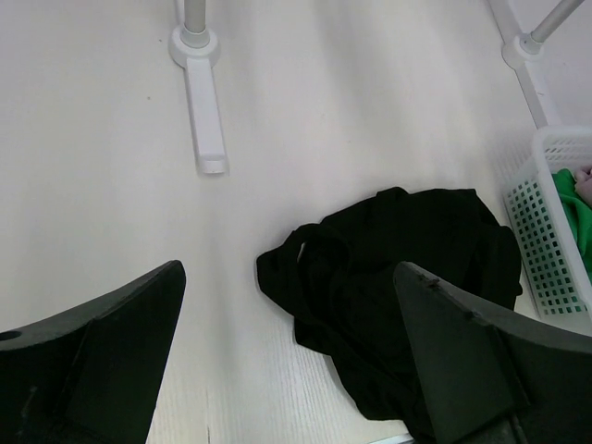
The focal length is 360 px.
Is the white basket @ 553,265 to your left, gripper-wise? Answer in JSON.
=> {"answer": false}
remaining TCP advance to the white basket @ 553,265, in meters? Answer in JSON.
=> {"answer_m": 0.153}
